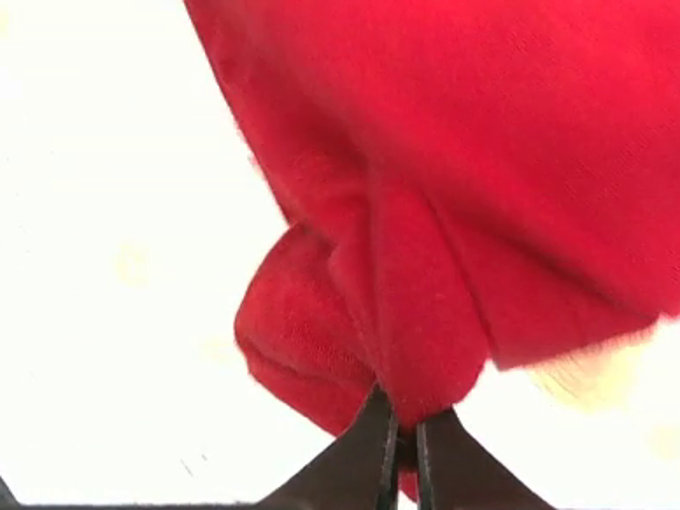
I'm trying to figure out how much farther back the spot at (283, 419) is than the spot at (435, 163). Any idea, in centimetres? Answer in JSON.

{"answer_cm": 13.0}

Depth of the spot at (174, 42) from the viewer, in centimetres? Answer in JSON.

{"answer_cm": 25.6}

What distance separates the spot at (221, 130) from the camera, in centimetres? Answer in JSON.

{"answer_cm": 25.4}

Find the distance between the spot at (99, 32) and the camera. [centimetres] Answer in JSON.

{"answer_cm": 26.5}

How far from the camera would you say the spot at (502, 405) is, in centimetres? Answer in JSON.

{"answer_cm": 23.2}

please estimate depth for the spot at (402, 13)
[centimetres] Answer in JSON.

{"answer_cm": 13.5}

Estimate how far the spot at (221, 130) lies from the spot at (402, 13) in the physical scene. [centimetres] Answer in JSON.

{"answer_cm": 13.1}

